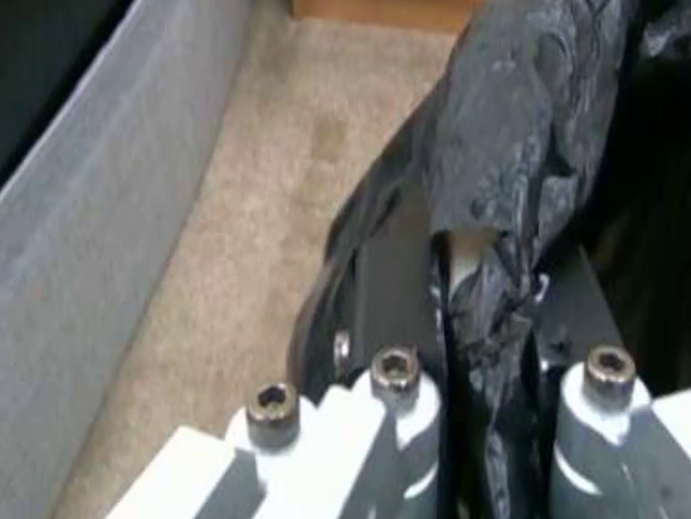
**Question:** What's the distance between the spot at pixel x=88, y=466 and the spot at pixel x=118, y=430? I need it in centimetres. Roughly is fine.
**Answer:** 3

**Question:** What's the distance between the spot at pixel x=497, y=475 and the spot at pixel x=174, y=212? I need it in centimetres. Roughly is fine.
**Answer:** 63

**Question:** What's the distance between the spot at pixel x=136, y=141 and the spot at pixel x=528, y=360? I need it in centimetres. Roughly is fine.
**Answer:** 54

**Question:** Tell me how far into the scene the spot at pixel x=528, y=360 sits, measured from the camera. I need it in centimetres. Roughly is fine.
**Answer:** 10

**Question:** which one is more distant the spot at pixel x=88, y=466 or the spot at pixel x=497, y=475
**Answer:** spot at pixel x=88, y=466

